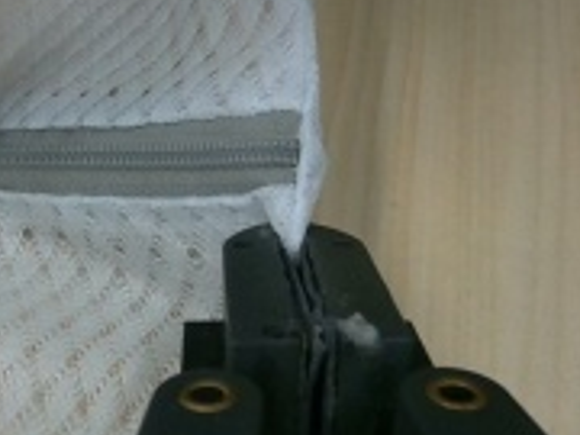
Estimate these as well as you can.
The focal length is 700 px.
Prompt: What is the distance between the camera and point (x=252, y=262)?
Response: ~88 millimetres

Prompt: Which is closer to where the photo was taken from, the grey zipper seen at (x=130, y=149) or point (x=475, y=37)?
Response: the grey zipper seen at (x=130, y=149)

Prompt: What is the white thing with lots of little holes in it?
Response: It is a piece of white mesh fabric, like a mesh bag.

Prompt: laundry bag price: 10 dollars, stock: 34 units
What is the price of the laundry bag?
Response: 10 dollars

Prompt: Depth reading at point (x=433, y=394)?
Response: ~69 millimetres

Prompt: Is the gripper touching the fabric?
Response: Yes, it is.

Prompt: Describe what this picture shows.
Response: A black gripper is pinching the edge of a white mesh item with a grey zipper, over a light wood-grain surface.

